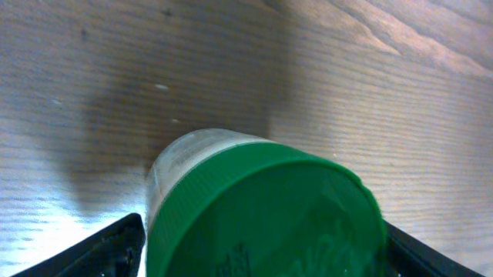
The Euclidean distance from the gripper fingertips to the green lid is 3.4 cm.
